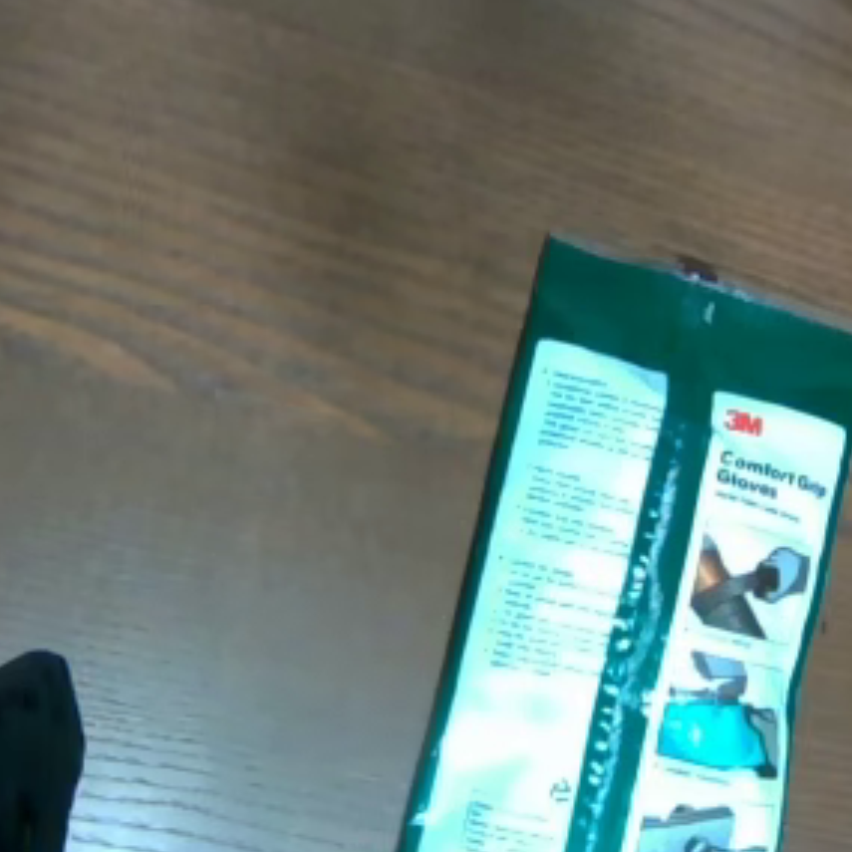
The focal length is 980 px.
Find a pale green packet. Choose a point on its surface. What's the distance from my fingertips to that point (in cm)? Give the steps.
Where the fingertips would meet: pixel (499, 709), depth ≈ 9.5 cm
Pale green packet: pixel (605, 754), depth ≈ 34.1 cm
Forward = object depth − fingertip depth = 34.1 − 9.5 = 24.6 cm
Right of the fingertips ≈ 3.5 cm
Down from the fingertips ≈ 10.3 cm
Total distance = √(forward² + right² + down²) = √(24.6² + 3.5² + 10.3²) = 26.9 cm
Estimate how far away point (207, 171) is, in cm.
35.2
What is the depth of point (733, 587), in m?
0.361
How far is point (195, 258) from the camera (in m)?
0.347
